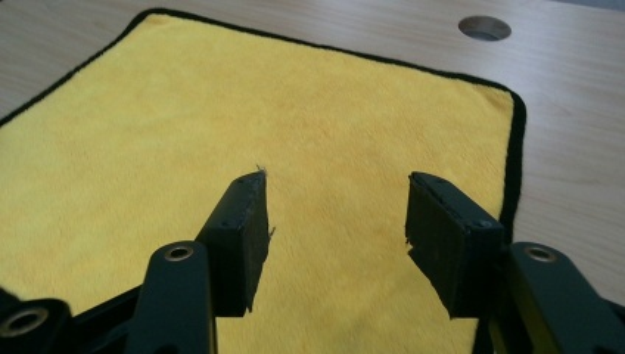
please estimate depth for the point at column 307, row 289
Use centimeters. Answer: The estimated depth of the point at column 307, row 289 from the camera is 17.4 cm.
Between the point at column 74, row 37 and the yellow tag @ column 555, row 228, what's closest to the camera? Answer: I can't tell, because I don't see any yellow tag.
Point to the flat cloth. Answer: column 295, row 148
